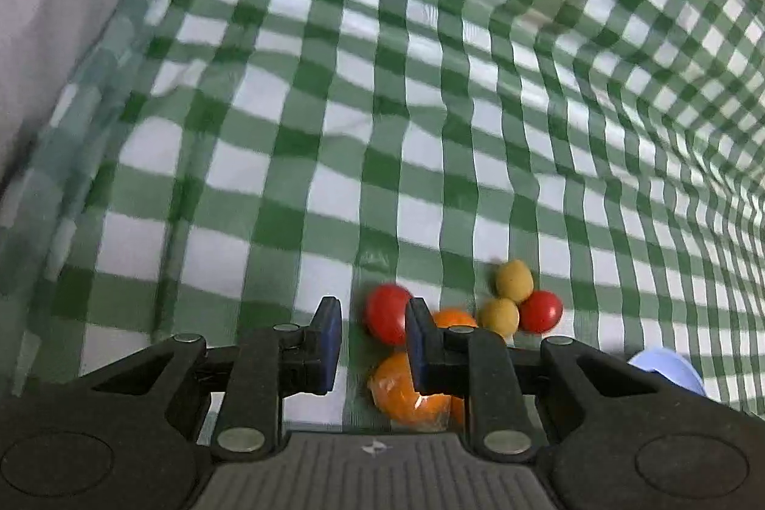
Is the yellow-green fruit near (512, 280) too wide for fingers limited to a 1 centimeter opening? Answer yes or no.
Yes.
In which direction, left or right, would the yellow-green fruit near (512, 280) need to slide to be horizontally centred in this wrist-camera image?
Left.
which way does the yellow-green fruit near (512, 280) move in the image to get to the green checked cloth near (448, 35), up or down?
Up.
